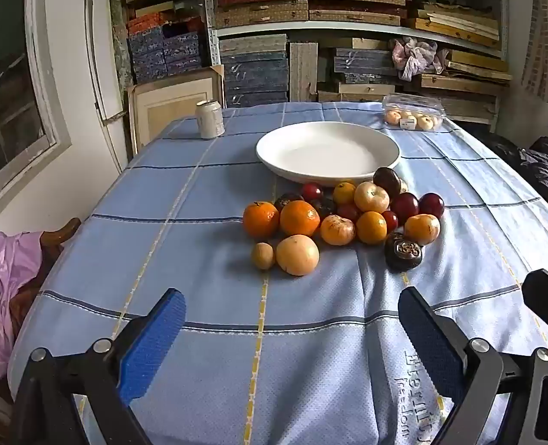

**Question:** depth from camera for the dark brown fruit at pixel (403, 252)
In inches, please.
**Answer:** approx. 10.3 inches

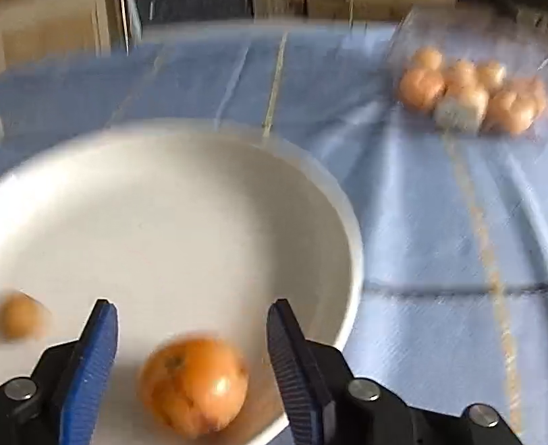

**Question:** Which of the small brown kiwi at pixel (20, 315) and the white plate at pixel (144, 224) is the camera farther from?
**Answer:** the white plate

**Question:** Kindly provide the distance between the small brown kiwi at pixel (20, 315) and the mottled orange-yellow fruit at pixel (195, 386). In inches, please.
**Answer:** approx. 4.6 inches

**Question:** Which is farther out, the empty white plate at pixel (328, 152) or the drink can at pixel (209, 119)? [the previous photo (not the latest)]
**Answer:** the drink can

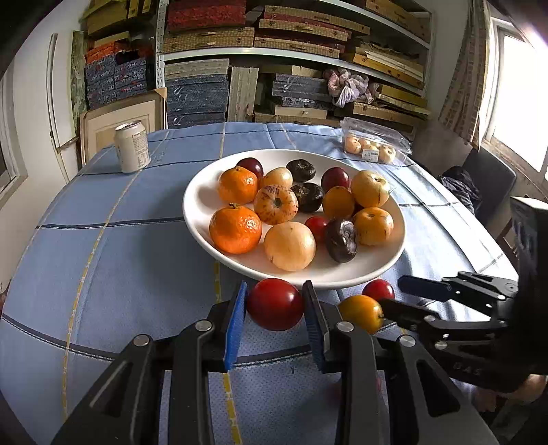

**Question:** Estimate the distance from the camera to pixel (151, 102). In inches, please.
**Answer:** approx. 34.9 inches

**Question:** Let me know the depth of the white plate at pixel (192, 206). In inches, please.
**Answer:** approx. 8.1 inches

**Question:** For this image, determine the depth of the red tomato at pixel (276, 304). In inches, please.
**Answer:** approx. 4.3 inches

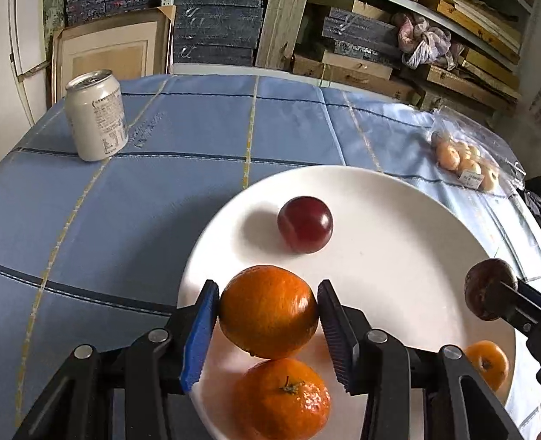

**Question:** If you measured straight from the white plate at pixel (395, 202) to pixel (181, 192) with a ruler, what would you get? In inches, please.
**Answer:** approx. 7.8 inches

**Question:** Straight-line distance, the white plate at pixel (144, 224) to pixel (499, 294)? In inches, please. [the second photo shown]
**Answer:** approx. 8.9 inches

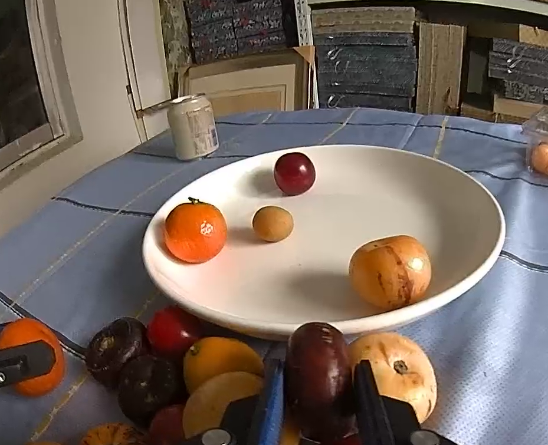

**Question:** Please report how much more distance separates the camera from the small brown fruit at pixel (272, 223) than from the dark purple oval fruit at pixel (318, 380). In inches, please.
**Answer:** approx. 6.3 inches

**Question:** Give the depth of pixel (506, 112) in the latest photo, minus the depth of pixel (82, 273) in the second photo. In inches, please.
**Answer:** 32.0 inches

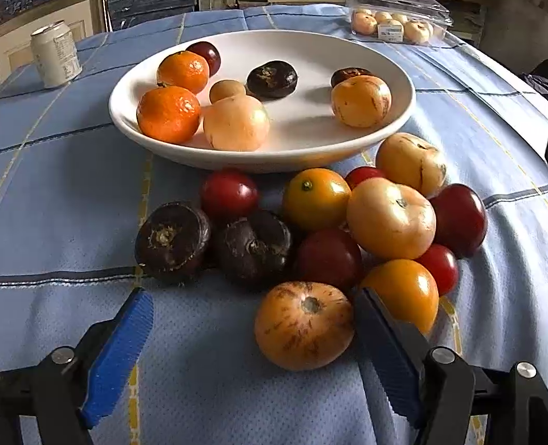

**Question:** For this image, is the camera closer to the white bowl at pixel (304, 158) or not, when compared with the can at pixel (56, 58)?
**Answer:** yes

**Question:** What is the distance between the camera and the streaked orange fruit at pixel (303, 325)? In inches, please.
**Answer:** approx. 4.6 inches

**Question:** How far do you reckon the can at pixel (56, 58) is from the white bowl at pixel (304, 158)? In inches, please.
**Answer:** approx. 15.2 inches

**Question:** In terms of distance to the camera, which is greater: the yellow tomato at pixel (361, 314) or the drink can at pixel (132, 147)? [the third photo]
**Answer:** the drink can

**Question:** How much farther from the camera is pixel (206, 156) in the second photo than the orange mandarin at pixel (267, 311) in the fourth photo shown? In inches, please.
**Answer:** 7.2 inches

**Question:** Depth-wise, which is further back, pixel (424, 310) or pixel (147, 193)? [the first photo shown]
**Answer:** pixel (147, 193)

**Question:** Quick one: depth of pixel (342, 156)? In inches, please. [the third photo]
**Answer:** approx. 17.0 inches

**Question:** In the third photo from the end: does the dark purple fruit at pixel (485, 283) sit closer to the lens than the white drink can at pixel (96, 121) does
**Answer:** yes

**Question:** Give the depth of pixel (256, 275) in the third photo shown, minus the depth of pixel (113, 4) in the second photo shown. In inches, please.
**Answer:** -37.1 inches

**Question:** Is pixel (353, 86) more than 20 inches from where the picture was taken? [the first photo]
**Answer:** yes

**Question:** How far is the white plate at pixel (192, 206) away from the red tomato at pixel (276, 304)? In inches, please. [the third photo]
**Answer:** approx. 5.7 inches

